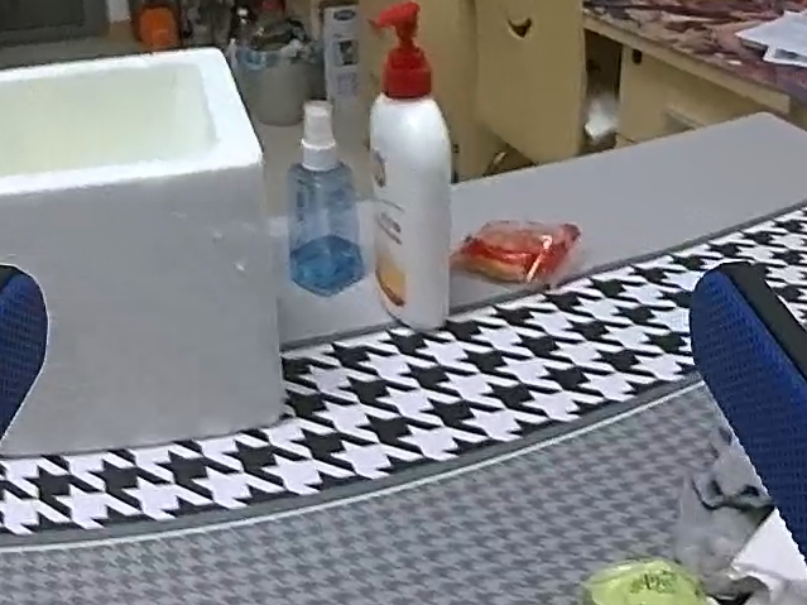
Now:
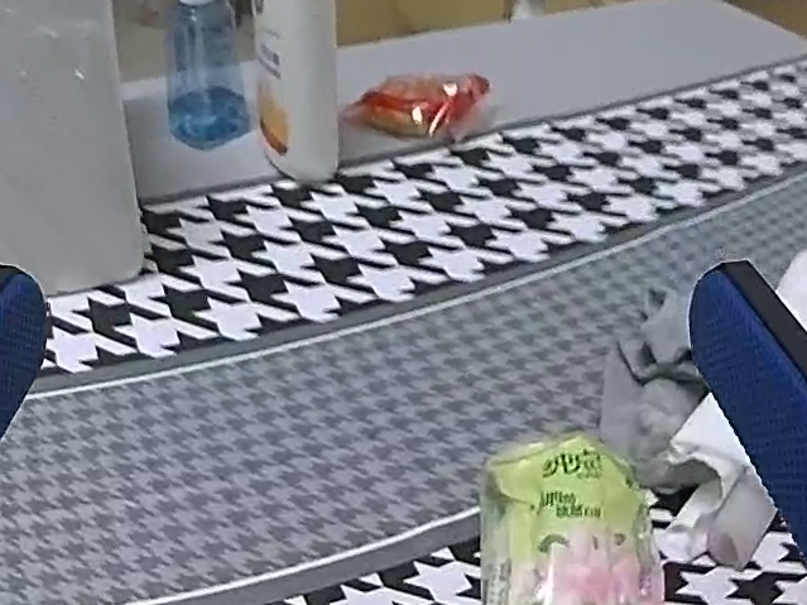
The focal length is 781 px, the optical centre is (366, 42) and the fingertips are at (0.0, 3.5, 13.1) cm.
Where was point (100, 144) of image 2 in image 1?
[253, 317]
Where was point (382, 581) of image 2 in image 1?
out of view
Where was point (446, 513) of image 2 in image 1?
out of view
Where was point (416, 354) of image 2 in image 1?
[523, 488]
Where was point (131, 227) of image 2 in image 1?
[274, 379]
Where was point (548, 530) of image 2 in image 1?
out of view
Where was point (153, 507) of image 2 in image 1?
out of view
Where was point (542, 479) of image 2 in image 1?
[629, 594]
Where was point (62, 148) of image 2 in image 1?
[220, 320]
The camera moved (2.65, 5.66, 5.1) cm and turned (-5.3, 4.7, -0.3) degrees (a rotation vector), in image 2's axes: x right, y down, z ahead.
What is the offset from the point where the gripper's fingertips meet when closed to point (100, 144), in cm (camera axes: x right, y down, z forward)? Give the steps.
In image 1: (253, 317)
Lens distortion: too large to triangulate
Depth by eye ≈ 30.8 cm
Right of the camera ≈ -11.0 cm
Down from the camera ≈ 4.2 cm
From the fingertips = (right, down, depth) - fingertips = (-11.0, 4.2, 30.8) - (0.0, 3.5, 13.1) = (-11.0, 0.7, 17.7) cm
Between the fingers? no
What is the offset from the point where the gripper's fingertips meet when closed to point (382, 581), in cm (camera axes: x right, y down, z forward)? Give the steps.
In image 1: out of view, so can't triangulate
Depth by eye ≈ 20.0 cm
Right of the camera ≈ 0.5 cm
Down from the camera ≈ 16.7 cm
From the fingertips = (right, down, depth) - fingertips = (0.5, 16.7, 20.0) - (0.0, 3.5, 13.1) = (0.5, 13.2, 6.9) cm
Between the fingers? no
